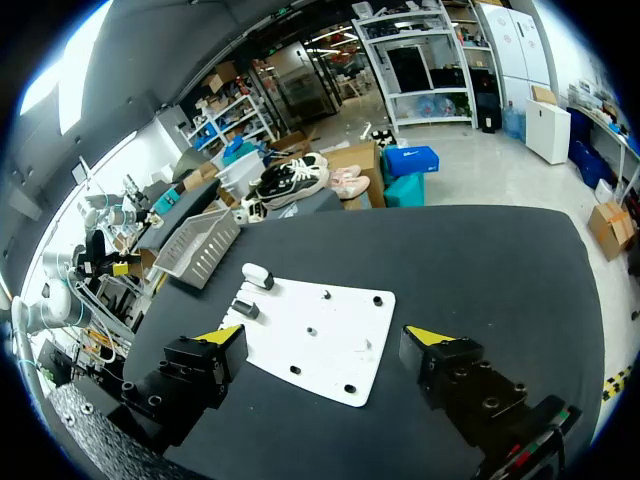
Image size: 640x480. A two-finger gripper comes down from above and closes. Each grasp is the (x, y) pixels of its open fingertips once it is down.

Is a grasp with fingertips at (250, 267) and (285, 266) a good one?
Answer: No

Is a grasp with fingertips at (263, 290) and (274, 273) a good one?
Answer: Yes

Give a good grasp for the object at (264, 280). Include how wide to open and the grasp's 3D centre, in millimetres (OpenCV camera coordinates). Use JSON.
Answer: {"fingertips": [[251, 293], [272, 265]], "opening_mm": 65, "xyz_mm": [-113, 52, 366]}

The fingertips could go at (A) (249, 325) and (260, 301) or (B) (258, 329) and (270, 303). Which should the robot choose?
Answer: A

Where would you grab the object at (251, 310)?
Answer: [[247, 296], [252, 328]]

